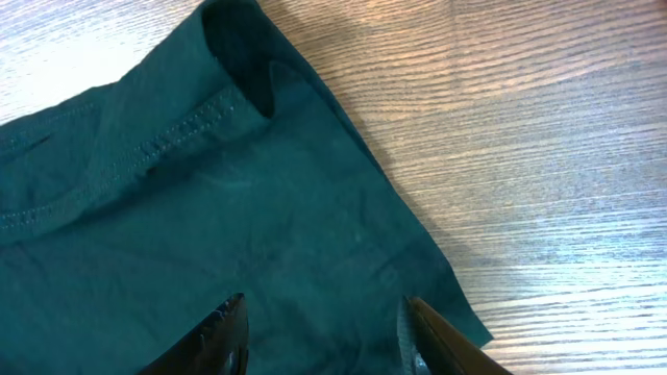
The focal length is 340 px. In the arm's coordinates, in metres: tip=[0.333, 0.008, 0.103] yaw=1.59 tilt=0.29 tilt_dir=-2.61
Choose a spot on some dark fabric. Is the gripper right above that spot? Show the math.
Dark fabric: at (195, 188)
Spot straight below the gripper: (358, 212)
Offset right in the image ≈ -0.107 m
Offset up in the image ≈ 0.011 m
Image right, in the arm's axes = (cos(yaw), sin(yaw)) = (cos(1.59), sin(1.59)) = (-0.019, 1.000)
Image up, in the arm's axes = (-sin(yaw), cos(yaw)) = (-1.000, -0.019)
Move = offset right * image right + offset up * image up = -0.107 * (-0.019, 1.000) + 0.011 * (-1.000, -0.019) = (-0.009, -0.107) m
New position = tip + move = (0.333, 0.008) + (-0.009, -0.107) = (0.324, -0.099) m
Distance to move = sqrt((-0.009)^2 + (-0.107)^2) = 0.107 m
Lined up (within 0.02 m)? 0.107 >= 0.02, so no
